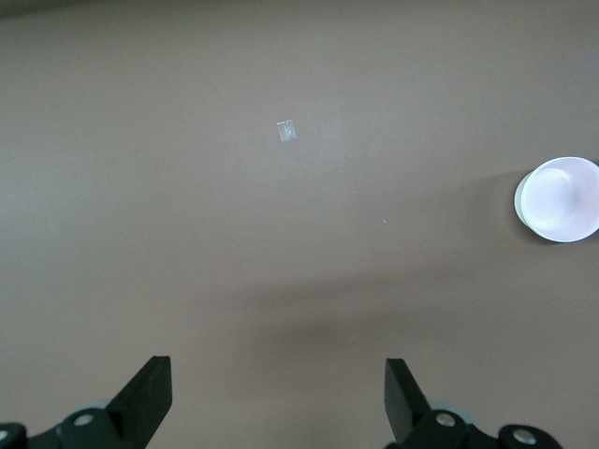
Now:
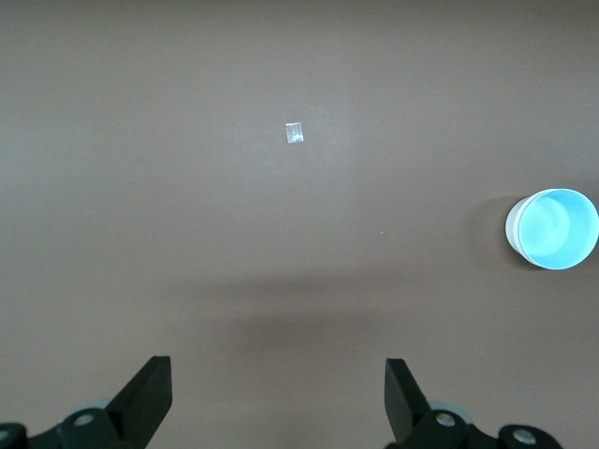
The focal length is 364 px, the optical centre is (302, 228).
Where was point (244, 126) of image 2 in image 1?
[237, 130]
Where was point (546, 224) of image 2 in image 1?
[556, 195]
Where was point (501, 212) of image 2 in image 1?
[508, 188]
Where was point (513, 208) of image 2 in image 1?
[520, 182]
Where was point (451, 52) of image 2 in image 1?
[437, 31]
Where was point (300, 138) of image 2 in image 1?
[293, 135]
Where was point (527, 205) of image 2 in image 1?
[533, 178]
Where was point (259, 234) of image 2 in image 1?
[262, 234]
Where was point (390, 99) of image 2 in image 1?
[379, 86]
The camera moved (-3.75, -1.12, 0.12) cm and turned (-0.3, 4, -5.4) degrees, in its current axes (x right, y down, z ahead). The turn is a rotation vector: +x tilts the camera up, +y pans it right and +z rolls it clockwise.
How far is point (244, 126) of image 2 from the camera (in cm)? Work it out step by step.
In image 1: (237, 130)
Lens distortion: small
Without the rotation = (237, 130) rotated by (0.3, -4, 5.4) degrees = (220, 120)
Shift in x = 220 − 244 = -24 px
Pixels from centre = 220 − 302 = -82 px
Depth = (focal length × move right − pixels from centre × move ahead) / shift = (364 × (-3.75) − (-82) × 0.12) / (-24) = (-1365 − (-9.84)) / (-24) = -1355.16 / (-24) = 56.5 cm
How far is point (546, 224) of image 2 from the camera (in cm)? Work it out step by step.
In image 1: (556, 195)
Lens distortion: small
Without the rotation = (556, 195) rotated by (0.3, -4, 5.4) degrees = (522, 216)
Shift in x = 522 − 546 = -24 px
Pixels from centre = 522 − 302 = 220 px
Depth = (focal length × move right − pixels from centre × move ahead) / shift = (364 × (-3.75) − 220 × 0.12) / (-24) = (-1365 − 26.4) / (-24) = -1391.4 / (-24) = 58.0 cm
